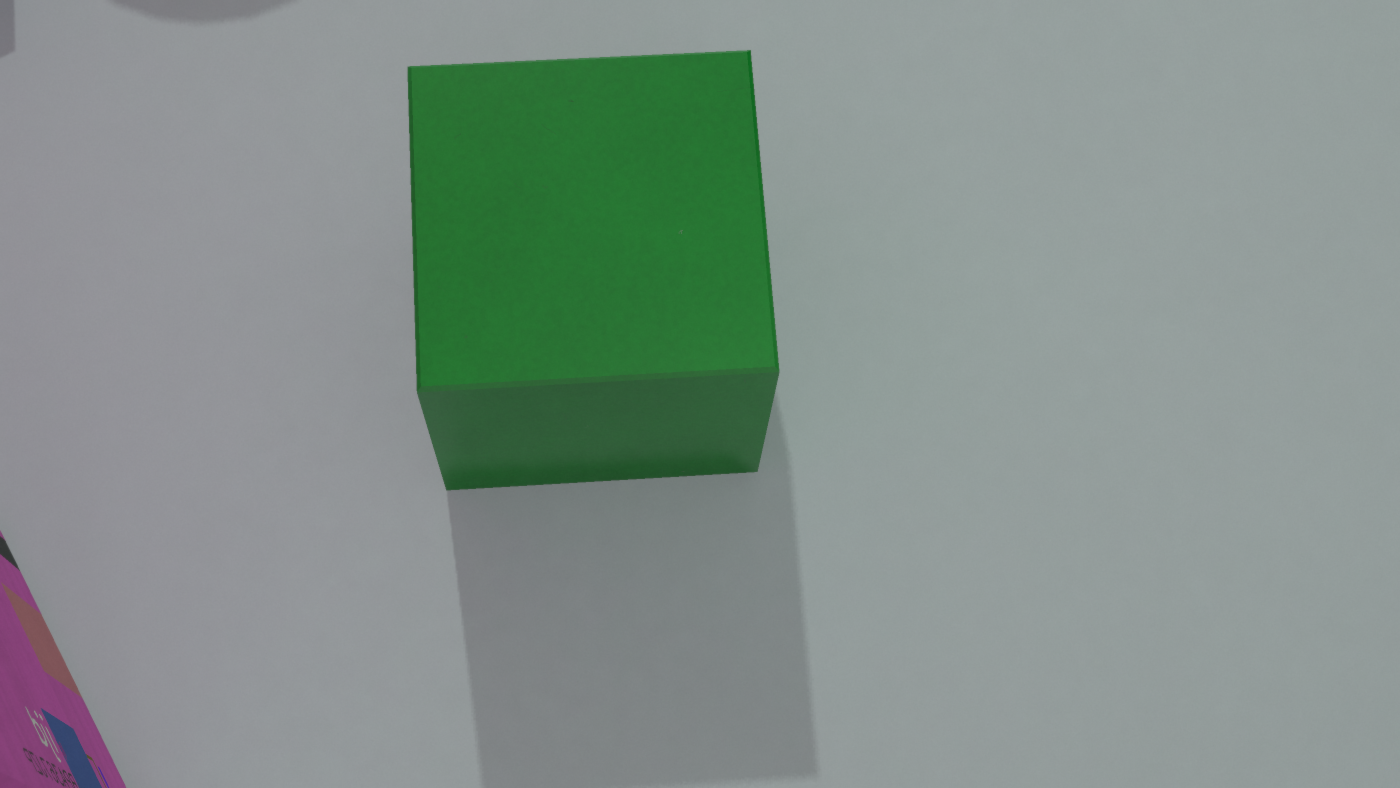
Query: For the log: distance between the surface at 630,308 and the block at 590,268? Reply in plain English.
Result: The estimated distance from the block at 590,268 to the surface at 630,308 is 0.7cm.
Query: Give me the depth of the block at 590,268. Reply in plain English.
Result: The camera sees the block at 590,268 at a depth of 23.4cm.
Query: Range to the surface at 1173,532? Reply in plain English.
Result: Along the camera's viewing axis, the surface at 1173,532 is 26.9cm out.
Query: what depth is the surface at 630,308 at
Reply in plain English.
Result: The depth of the surface at 630,308 is 23.3cm.
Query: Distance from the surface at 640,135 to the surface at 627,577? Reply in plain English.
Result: As the crow flies, the surface at 627,577 to the surface at 640,135 is 6.0cm.
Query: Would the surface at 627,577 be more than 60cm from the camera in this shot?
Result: no
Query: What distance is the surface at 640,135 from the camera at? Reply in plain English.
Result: The z-distance from the camera to the surface at 640,135 is 24.0cm.
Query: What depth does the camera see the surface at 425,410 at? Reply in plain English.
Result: The camera depth at the surface at 425,410 is 23.5cm.
